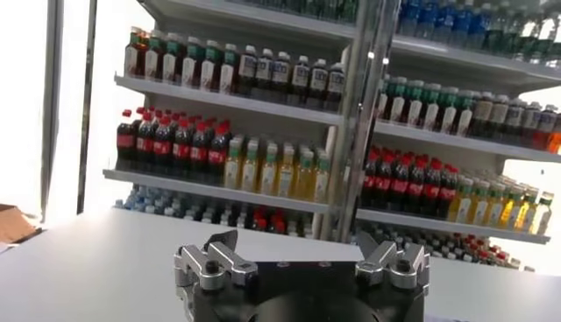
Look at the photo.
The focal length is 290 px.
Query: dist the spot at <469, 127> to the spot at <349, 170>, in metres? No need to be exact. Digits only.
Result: 0.61
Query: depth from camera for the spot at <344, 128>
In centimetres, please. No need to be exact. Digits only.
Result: 114
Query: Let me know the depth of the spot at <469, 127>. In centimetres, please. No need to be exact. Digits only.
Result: 123
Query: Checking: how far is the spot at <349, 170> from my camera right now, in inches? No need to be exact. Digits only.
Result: 41
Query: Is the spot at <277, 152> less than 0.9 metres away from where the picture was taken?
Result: no
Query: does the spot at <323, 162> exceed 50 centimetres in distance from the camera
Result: yes
